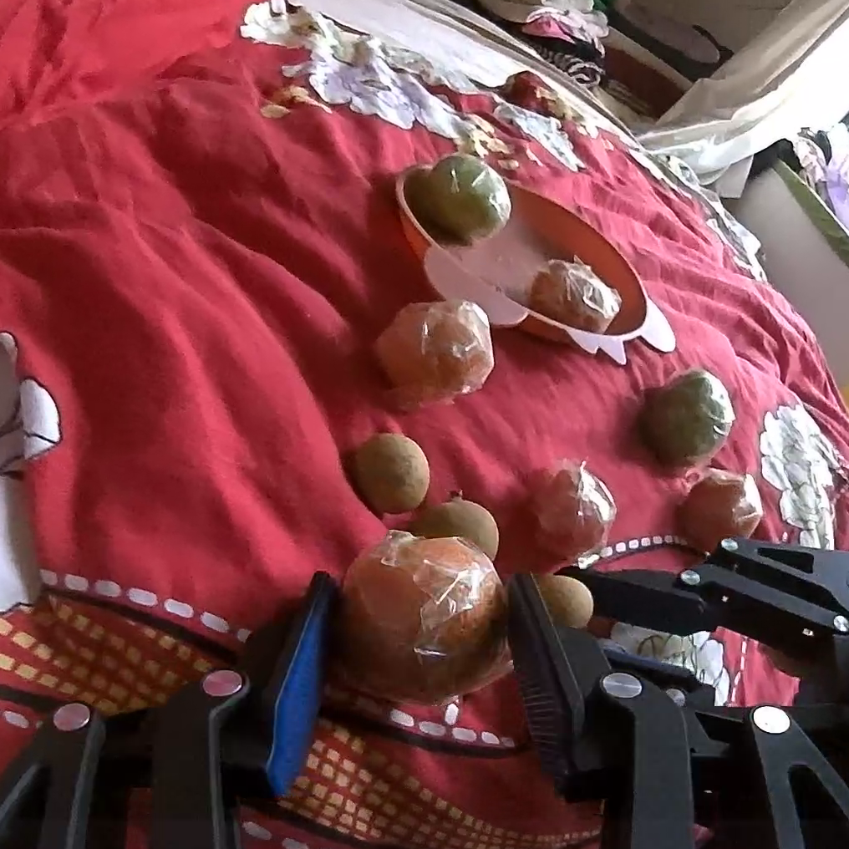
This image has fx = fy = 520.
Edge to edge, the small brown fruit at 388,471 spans 2.3 centimetres.
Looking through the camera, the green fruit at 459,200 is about 22.5 centimetres away.
